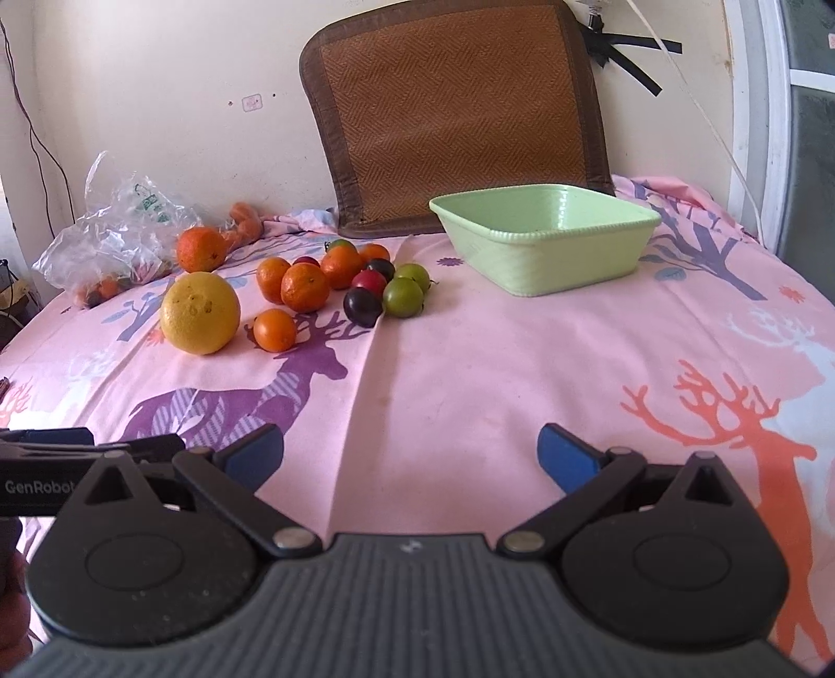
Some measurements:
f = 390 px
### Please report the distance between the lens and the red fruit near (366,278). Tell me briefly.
About 0.292m.

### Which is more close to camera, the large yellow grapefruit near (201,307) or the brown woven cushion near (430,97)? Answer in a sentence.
Pretty sure it's the large yellow grapefruit.

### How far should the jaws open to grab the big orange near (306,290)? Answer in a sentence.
My estimate is 0.038m.

